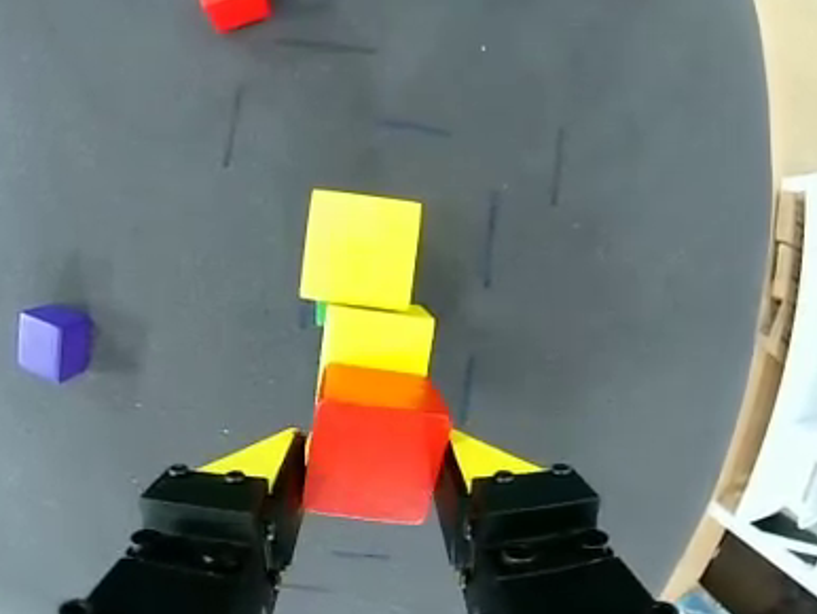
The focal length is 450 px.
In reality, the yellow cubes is 0.03 metres wide.
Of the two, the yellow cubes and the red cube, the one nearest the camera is the red cube.
